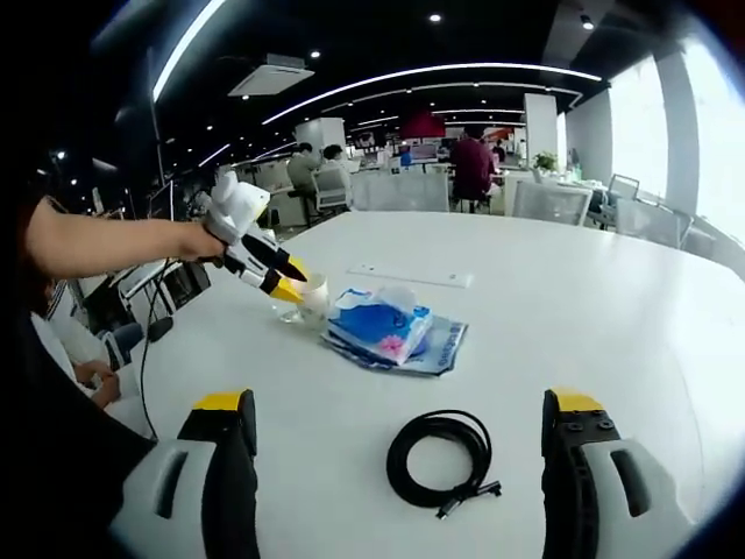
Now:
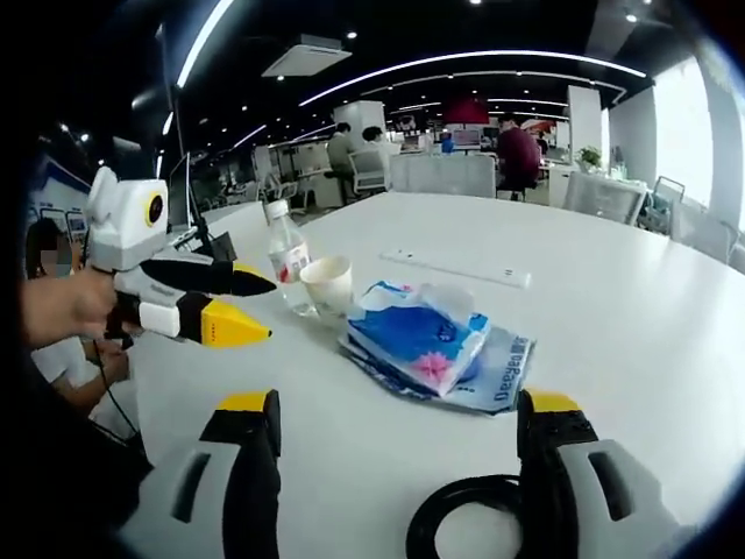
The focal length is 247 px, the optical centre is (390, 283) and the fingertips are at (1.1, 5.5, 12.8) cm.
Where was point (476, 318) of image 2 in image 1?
[420, 309]
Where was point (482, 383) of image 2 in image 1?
[429, 355]
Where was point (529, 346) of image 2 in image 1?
[463, 327]
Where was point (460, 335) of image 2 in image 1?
[408, 321]
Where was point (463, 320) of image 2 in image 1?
[410, 311]
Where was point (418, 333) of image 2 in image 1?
[380, 323]
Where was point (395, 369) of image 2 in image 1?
[365, 350]
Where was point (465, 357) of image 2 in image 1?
[412, 336]
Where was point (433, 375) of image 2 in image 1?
[392, 350]
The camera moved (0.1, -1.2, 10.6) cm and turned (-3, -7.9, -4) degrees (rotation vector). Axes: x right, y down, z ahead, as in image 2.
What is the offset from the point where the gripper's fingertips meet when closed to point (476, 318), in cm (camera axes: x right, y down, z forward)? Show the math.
Same point in image 1: (420, 309)
Lens distortion: too large to triangulate
Depth ≈ 25.1 cm
Right of the camera ≈ 9.2 cm
Down from the camera ≈ 3.7 cm
From the fingertips = (right, down, depth) − fingertips = (9.2, 3.7, 25.1) − (1.1, 5.5, 12.8) = (8.1, -1.8, 12.3) cm
Would the fingertips close on that exact spot? no
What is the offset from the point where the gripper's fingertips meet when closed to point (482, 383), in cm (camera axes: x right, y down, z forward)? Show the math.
Same point in image 1: (429, 355)
Lens distortion: too large to triangulate
Depth ≈ 22.3 cm
Right of the camera ≈ 9.3 cm
Down from the camera ≈ 10.2 cm
From the fingertips = (right, down, depth) − fingertips = (9.3, 10.2, 22.3) − (1.1, 5.5, 12.8) = (8.2, 4.7, 9.5) cm
Would the fingertips close on that exact spot? no
